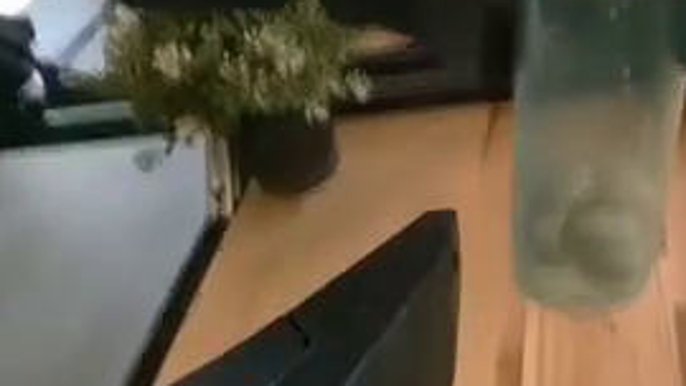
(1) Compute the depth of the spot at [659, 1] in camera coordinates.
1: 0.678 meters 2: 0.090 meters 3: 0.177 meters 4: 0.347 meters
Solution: 2
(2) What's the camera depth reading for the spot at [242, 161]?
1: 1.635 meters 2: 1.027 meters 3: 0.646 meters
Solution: 3
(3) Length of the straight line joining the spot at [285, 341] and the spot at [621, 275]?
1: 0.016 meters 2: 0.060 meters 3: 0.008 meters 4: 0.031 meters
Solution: 2
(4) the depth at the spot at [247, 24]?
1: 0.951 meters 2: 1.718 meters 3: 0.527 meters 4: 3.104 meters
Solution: 3
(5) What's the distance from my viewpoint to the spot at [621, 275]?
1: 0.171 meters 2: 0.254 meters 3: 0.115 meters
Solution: 3
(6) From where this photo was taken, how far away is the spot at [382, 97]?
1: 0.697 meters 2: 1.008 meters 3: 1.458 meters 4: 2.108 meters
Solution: 1
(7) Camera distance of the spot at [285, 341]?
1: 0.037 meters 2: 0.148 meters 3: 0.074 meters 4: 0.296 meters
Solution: 3
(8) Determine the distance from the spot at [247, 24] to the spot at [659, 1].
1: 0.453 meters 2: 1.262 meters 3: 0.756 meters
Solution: 1
